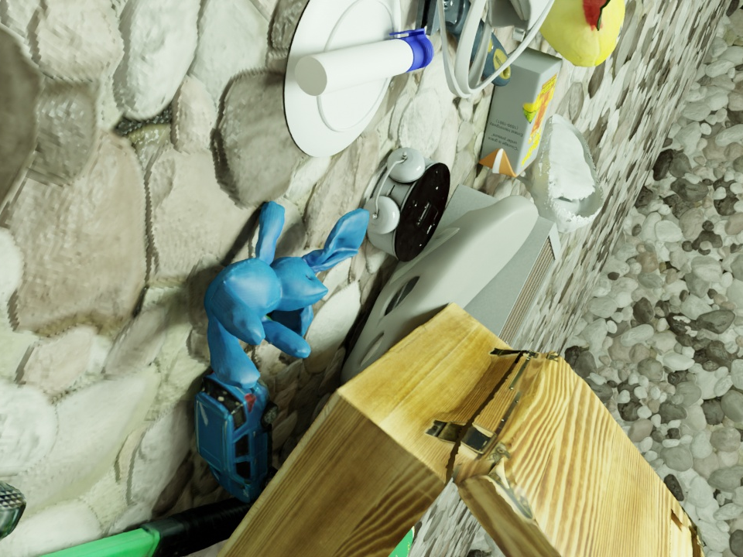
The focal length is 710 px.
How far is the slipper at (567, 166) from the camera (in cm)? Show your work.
Edge pixels: (543, 132), (593, 220)
Real size across the view: about 12.8 cm
Size in pixels = sqrt((593 - 543)^2 + (220 - 132)^2) = 101 px
Distance from the camera = focal length * real size / size in pixels = 710 * 12.8 / 101 = 90.0 cm
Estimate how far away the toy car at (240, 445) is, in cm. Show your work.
Edge pixels: (256, 382), (247, 503)
Real size across the view: about 8.6 cm
Size in pixels = sqrt((256 - 247)^2 + (503 - 382)^2) = 121 px
Distance from the camera = focal length * real size / size in pixels = 710 * 8.6 / 121 = 50.5 cm
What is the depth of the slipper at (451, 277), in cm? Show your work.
Edge pixels: (340, 380), (531, 201)
Real size across the view: about 26.4 cm
Size in pixels = sqrt((531 - 340)^2 + (380 - 201)^2) = 262 px
Distance from the camera = focal length * real size / size in pixels = 710 * 26.4 / 262 = 71.5 cm
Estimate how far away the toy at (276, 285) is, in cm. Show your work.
Edge pixels: (367, 212), (220, 380)
Real size across the view: about 14.6 cm
Size in pixels = sqrt((367 - 220)^2 + (380 - 212)^2) = 223 px
Distance from the camera = focal length * real size / size in pixels = 710 * 14.6 / 223 = 46.5 cm
